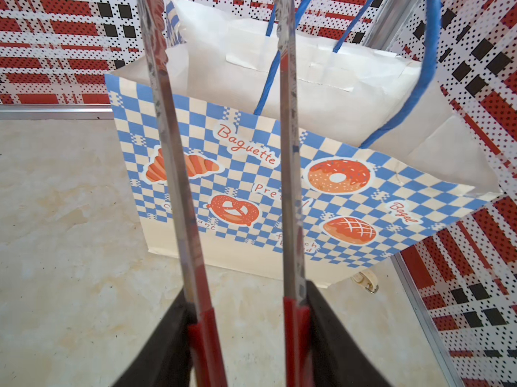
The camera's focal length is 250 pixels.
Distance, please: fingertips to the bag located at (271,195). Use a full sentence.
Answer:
From the fingertips, the distance to the bag located at (271,195) comes to 4.8 inches.
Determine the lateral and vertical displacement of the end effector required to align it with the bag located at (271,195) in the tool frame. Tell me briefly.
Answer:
Move the gripper 0.9 inches right and 1.2 inches down.
